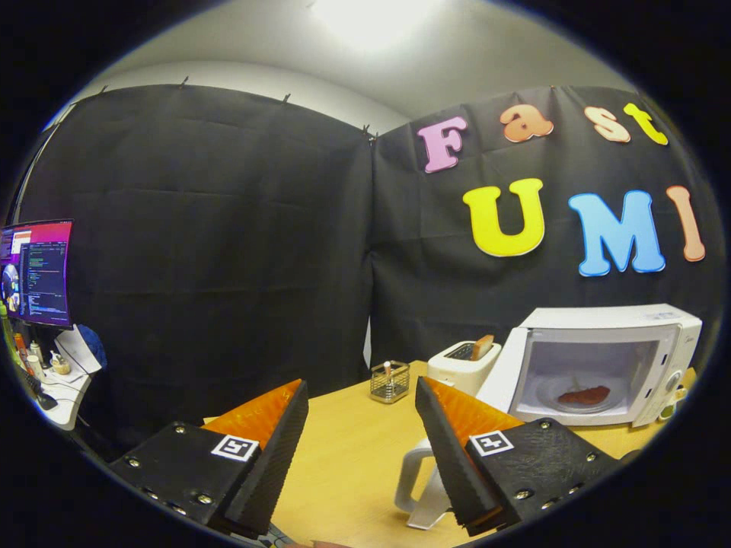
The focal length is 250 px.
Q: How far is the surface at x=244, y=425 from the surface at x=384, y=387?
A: Approx. 480 millimetres.
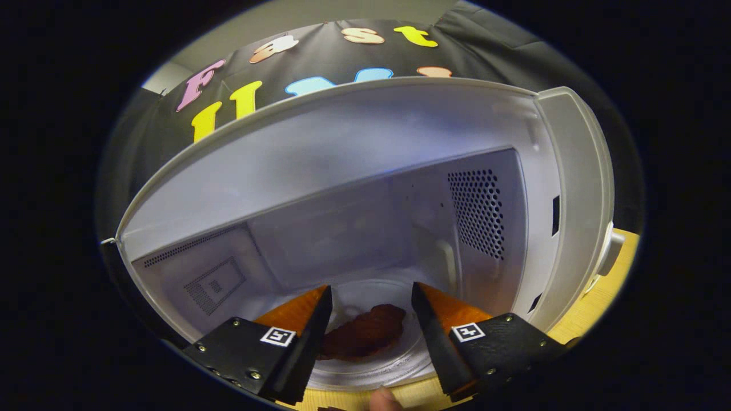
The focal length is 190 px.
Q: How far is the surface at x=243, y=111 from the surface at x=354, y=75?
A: Approx. 355 millimetres.
